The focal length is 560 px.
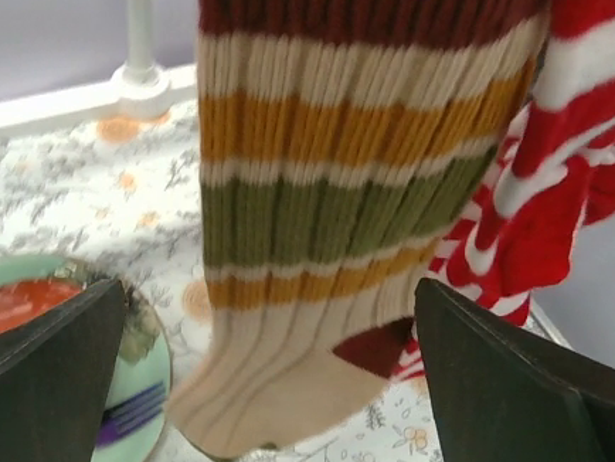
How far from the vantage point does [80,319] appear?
0.112 metres

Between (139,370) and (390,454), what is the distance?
0.184m

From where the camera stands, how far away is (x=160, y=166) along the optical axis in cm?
50.4

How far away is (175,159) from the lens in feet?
1.684

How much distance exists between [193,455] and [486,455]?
30.8cm

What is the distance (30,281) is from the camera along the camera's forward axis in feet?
1.277

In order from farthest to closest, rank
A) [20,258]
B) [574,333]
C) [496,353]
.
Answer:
[574,333], [20,258], [496,353]

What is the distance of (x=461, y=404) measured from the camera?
11.3 cm

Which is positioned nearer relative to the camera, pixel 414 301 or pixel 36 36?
pixel 414 301

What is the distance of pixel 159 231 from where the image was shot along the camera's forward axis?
18.28 inches

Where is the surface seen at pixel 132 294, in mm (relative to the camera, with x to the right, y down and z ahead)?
(-129, 46, 403)

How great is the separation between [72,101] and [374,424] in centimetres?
38.8

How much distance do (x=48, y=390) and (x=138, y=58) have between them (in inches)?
18.17

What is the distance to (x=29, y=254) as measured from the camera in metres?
0.412

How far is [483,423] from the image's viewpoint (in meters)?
0.101

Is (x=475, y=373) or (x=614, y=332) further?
(x=614, y=332)

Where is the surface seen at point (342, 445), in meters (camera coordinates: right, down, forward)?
(0.024, 0.149, 0.391)

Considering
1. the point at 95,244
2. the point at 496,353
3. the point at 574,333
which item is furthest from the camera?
the point at 574,333

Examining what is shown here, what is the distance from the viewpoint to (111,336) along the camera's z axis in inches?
5.25

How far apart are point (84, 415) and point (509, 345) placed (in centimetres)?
8.5

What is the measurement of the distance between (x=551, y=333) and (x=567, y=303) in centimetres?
2.9

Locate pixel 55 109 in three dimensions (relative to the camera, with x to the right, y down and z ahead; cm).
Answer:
(-23.3, -11.2, 49.8)

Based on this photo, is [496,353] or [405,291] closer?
[496,353]
